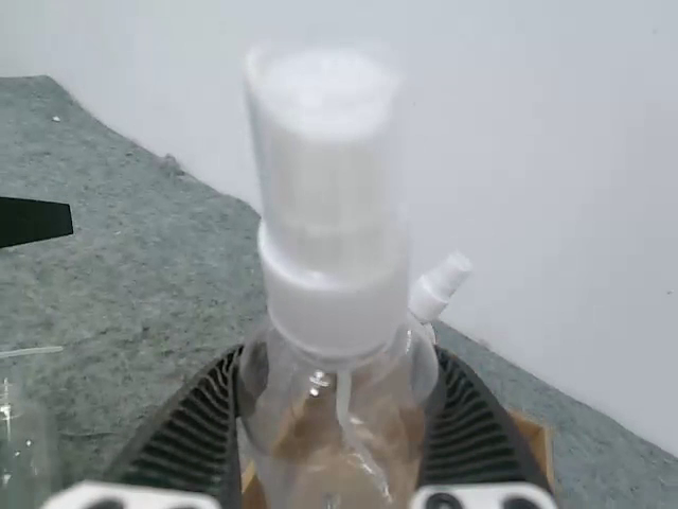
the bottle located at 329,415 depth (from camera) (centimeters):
9.5
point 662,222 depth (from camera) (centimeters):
37.6
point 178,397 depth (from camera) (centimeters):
9.9
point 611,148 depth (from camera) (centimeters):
37.3
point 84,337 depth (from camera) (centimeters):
30.9
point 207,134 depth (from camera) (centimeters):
52.2
